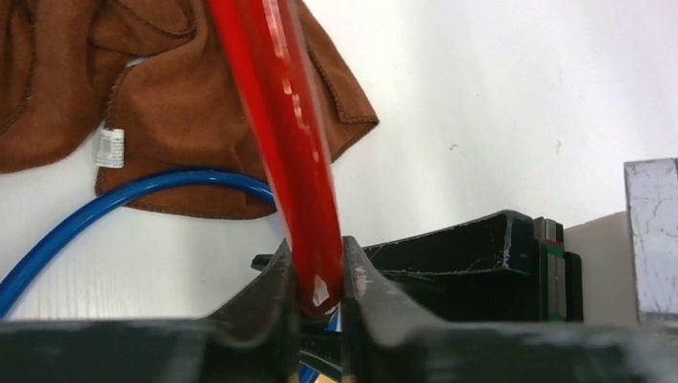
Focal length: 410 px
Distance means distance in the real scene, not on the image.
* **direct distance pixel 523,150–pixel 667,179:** 34 centimeters
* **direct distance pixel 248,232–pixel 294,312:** 20 centimeters
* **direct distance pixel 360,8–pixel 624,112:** 35 centimeters
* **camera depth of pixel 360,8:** 38 centimeters
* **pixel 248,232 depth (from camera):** 28 centimeters
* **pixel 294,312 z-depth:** 9 centimeters
